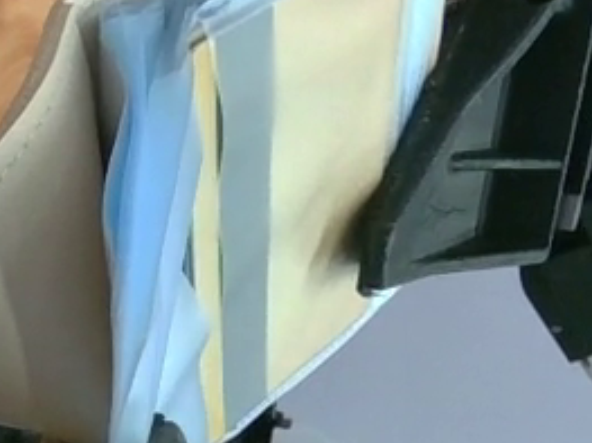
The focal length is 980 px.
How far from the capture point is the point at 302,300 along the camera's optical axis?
0.194 metres

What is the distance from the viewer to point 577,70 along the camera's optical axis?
0.238 m

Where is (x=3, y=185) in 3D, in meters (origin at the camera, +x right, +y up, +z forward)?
(-0.034, 0.004, 0.111)

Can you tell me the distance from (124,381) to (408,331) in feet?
2.222

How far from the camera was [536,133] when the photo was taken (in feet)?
0.788

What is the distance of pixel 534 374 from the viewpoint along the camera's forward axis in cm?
77.7

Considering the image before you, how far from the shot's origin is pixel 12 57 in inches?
22.92

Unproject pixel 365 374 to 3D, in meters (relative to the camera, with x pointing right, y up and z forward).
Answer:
(0.053, -0.124, 0.792)

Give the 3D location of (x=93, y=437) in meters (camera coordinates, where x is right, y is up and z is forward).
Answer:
(-0.026, -0.027, 0.119)

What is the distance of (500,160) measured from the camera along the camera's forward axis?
0.769 feet

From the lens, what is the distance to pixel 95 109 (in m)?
0.117

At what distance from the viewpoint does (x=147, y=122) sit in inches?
4.51

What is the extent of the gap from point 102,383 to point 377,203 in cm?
9.8

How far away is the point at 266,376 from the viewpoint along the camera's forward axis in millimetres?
191

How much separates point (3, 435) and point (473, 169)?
369 millimetres
